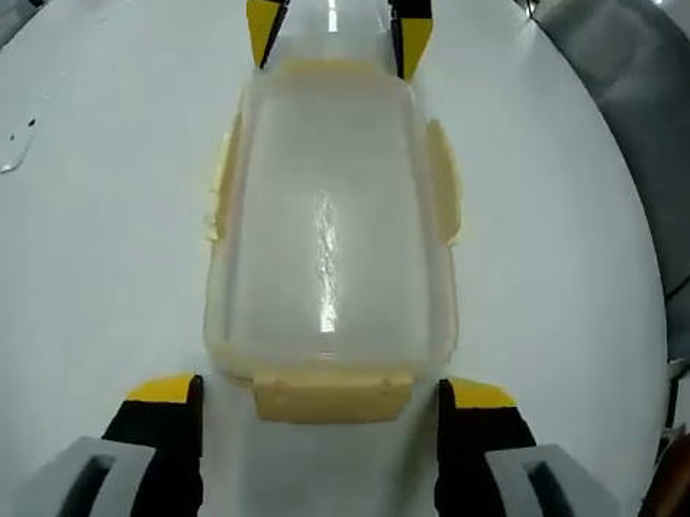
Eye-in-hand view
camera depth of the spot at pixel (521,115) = 184 mm
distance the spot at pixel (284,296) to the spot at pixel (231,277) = 27 mm
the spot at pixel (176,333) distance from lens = 124 mm
